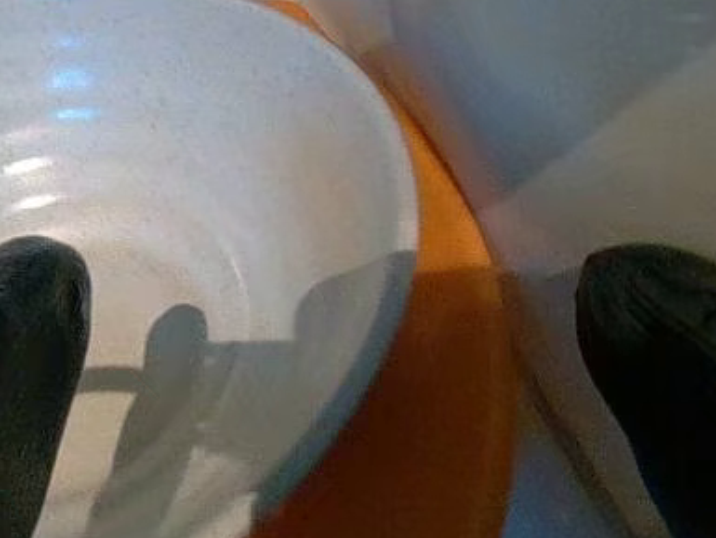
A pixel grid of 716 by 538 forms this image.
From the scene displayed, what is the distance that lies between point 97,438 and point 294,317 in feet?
0.155

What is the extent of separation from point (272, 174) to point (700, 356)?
0.349ft

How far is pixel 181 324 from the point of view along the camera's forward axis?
16.6 centimetres

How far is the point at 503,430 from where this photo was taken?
0.126 m

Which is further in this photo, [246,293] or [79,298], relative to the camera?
[246,293]

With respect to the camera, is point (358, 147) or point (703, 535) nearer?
point (703, 535)

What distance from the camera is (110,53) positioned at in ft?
0.571

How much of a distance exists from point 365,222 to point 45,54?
0.307 feet

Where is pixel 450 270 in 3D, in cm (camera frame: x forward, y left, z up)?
(14.1, -1.7, 0.0)

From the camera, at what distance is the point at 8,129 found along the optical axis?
17.4 cm

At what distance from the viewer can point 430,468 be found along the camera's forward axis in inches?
4.74

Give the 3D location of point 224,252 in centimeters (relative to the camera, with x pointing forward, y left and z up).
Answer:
(17.1, 3.1, 0.4)

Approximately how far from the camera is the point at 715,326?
7.7 centimetres

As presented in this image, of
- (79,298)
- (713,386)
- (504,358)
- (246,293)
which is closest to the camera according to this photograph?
(713,386)

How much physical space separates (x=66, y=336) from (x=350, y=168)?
72 mm

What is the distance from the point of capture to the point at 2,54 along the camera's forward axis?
17.1 cm

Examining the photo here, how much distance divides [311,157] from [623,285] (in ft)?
0.267

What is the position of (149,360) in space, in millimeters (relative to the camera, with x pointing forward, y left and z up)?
(162, 45, -20)

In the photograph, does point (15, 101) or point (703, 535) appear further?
point (15, 101)

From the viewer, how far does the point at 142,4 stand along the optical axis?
0.565 feet

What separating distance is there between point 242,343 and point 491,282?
54mm

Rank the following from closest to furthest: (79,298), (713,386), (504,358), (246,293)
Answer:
1. (713,386)
2. (79,298)
3. (504,358)
4. (246,293)

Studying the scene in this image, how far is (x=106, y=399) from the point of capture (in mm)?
157
